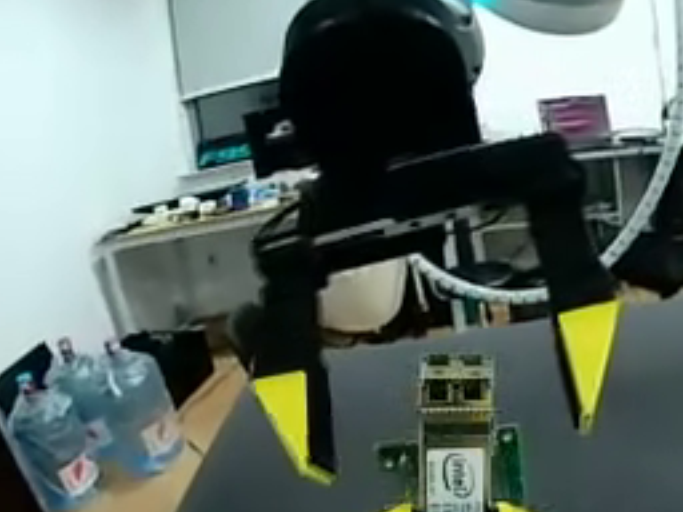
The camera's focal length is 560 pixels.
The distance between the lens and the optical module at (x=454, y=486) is 9.8 cm.
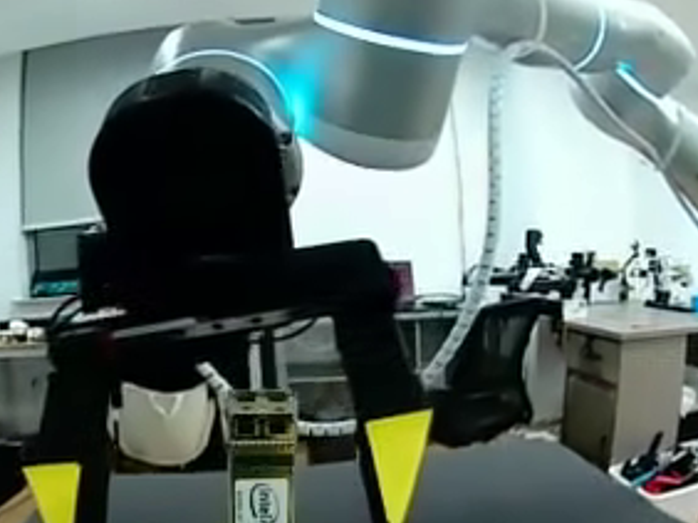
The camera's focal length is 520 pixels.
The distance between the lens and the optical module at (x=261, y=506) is 9.5 cm.
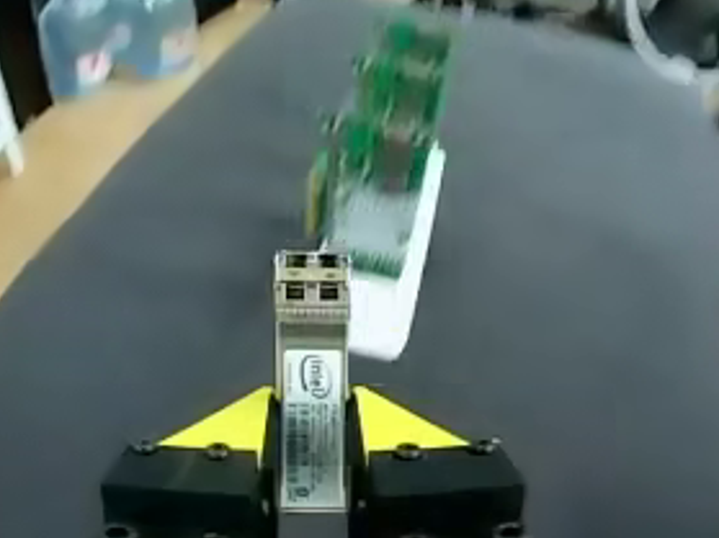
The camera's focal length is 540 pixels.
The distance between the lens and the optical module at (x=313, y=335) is 11.4 cm.
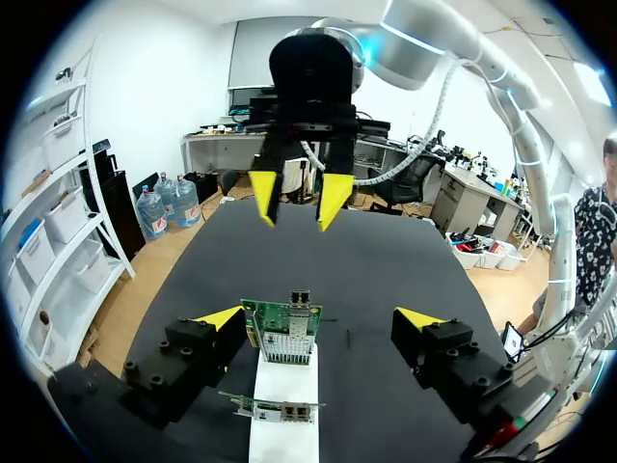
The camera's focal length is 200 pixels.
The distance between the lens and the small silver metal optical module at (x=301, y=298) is 15.7 cm.
